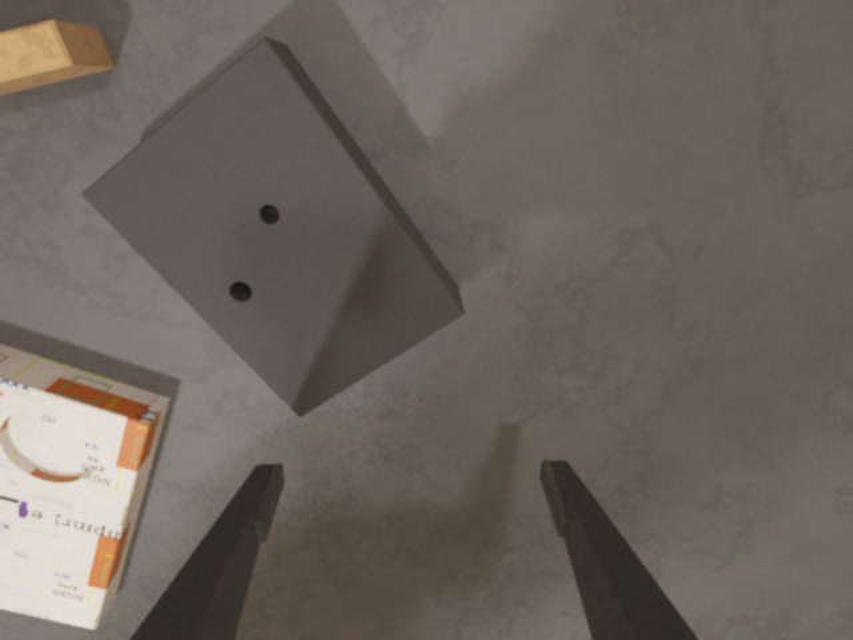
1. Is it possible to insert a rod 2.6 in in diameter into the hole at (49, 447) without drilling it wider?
No.
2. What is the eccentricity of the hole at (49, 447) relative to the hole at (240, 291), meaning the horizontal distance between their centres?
3.7 in.
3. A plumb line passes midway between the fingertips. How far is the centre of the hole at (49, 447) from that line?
4.7 in.
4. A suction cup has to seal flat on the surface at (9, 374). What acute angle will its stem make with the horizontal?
2 deg.
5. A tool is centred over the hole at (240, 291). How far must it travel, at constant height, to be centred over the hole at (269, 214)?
0.9 in.
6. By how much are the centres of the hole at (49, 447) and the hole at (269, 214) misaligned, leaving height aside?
4.5 in.
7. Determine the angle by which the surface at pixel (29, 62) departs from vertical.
90 deg.
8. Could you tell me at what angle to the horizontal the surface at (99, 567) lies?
0 deg.
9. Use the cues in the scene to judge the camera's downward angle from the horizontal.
65 deg.
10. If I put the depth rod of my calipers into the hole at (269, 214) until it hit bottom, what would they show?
0.3 in.
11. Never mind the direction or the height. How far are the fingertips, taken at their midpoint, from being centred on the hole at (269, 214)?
3.2 in.
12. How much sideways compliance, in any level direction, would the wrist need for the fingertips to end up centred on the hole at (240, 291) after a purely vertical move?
2.7 in.
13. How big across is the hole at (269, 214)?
0.2 in.
